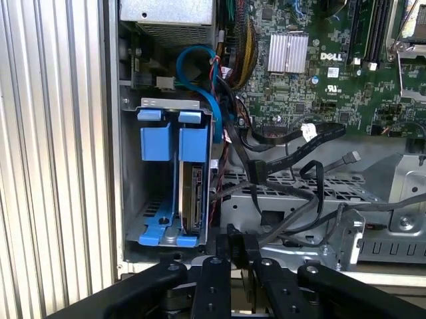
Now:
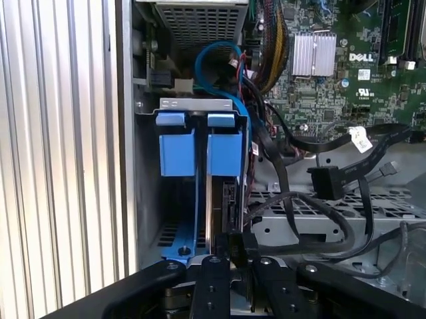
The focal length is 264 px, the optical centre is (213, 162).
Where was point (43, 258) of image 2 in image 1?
[48, 225]
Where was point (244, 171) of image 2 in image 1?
[210, 158]
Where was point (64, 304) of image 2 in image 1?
[66, 265]
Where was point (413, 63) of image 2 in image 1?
[375, 64]
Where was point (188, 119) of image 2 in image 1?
[166, 114]
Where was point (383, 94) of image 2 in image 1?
[350, 91]
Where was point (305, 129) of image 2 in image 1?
[278, 120]
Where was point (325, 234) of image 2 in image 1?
[283, 212]
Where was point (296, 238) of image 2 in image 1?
[259, 214]
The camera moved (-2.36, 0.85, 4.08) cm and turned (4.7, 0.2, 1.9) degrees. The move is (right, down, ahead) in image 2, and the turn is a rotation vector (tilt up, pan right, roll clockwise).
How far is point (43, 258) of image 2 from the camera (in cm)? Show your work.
Same point in image 1: (48, 225)
Lens distortion: small
Without the rotation = (48, 225) rotated by (-4.7, -0.2, -1.9) degrees = (45, 254)
Shift in y = 254 − 258 = -4 px, too small to triangulate
Depth by eye ≈ 34.4 cm
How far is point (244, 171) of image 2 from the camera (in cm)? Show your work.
Same point in image 1: (210, 158)
Lens distortion: small
Without the rotation = (210, 158) rotated by (-4.7, -0.2, -1.9) degrees = (209, 180)
Shift in x = 209 − 244 = -35 px
Pixels from centre = 209 − 213 = -4 px
Depth = (focal length × move right − pixels from centre × move ahead) / shift = (264 × (-2.36) − (-4) × 4.08) / (-35) = (-623.04 − (-16.32)) / (-35) = -606.72 / (-35) = 17.3 cm
